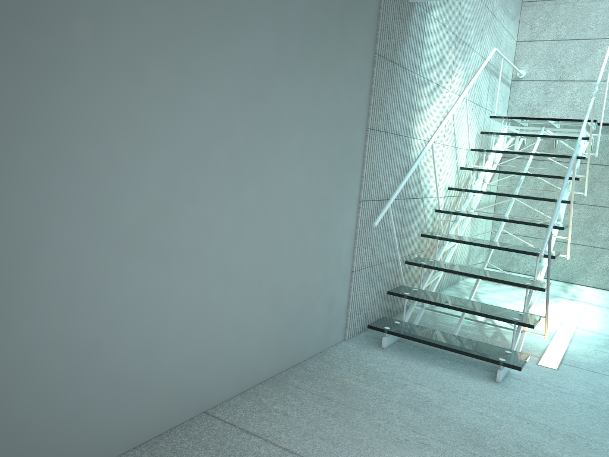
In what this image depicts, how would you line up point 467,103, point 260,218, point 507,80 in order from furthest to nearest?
point 507,80 → point 467,103 → point 260,218

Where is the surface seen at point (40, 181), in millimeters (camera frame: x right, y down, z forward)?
(-689, -74, 1377)

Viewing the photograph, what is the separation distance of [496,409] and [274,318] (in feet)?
3.48

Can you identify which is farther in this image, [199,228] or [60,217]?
[199,228]

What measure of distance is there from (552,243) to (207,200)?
8.95 feet

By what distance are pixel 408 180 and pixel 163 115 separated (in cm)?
215

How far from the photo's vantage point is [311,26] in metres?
2.33

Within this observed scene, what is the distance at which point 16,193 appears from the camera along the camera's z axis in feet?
4.36

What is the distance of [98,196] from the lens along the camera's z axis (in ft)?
5.02

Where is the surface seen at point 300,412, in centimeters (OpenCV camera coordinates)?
(-2, 82, 213)

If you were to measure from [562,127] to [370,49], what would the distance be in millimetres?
2879

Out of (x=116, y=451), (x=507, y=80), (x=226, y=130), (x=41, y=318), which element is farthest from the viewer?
(x=507, y=80)

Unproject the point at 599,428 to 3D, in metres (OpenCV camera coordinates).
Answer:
(1.26, 0.93, 2.24)

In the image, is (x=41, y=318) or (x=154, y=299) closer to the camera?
(x=41, y=318)

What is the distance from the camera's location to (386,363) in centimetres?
274

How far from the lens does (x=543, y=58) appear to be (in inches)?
213

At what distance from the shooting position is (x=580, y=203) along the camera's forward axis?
5268 millimetres

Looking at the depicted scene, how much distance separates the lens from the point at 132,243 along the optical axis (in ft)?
5.44

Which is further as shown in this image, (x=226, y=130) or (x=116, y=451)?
(x=226, y=130)

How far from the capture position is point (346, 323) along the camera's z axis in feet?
9.94

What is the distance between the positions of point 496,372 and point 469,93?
8.08 ft

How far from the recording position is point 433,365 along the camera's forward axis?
2777 millimetres

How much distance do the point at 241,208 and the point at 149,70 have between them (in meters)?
0.67
